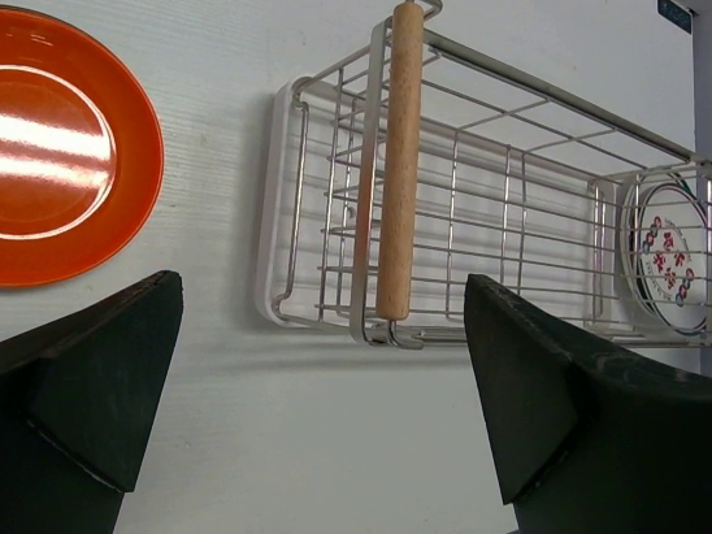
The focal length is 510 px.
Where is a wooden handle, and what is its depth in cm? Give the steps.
Pixel: (407, 21)
Edges: (392, 319), (410, 2)
Apparent size = √((410 − 392)² + (319 − 2)²) = 318 px
Physical size ≈ 14.4 cm
Depth = focal length × physical size ÷ apparent size = 510 × 14.4 ÷ 318 = 23.1 cm
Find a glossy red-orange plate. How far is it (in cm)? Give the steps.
Pixel: (50, 147)
Edges: (47, 17), (47, 282)
Apparent size = 282 − 17 = 265 px
Physical size ≈ 15.0 cm
Depth = focal length × physical size ÷ apparent size = 510 × 15.0 ÷ 265 = 28.9 cm
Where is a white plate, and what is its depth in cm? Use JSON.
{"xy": [673, 221], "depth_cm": 72.9}
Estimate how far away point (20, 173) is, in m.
0.292
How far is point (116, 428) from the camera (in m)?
0.108
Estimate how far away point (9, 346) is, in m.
0.089
